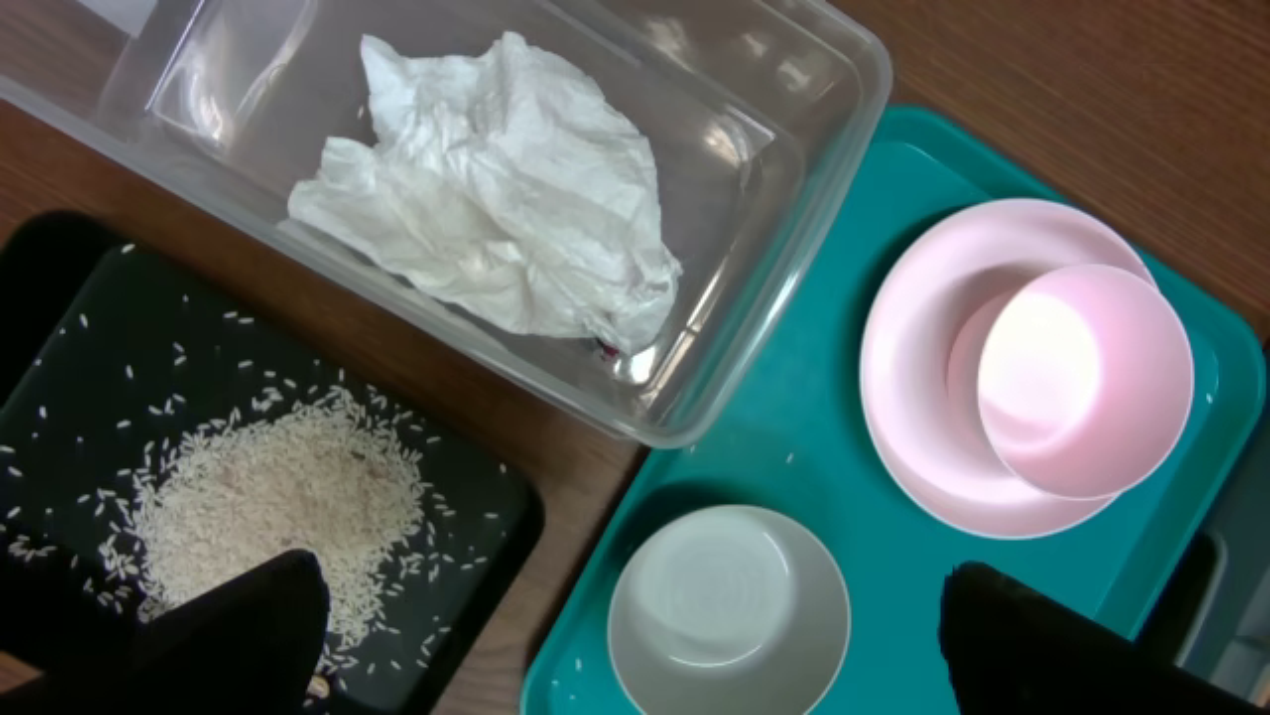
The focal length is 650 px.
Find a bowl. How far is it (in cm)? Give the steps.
Pixel: (729, 612)
Endpoints: (610, 610), (848, 610)
Apparent size = 848 - 610 = 238 px
Real size: about 12.2 cm
Depth = focal length * real size / apparent size = 650 * 12.2 / 238 = 33.3 cm
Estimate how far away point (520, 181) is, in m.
0.287
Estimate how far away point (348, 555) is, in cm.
33.6
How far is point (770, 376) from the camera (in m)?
0.359
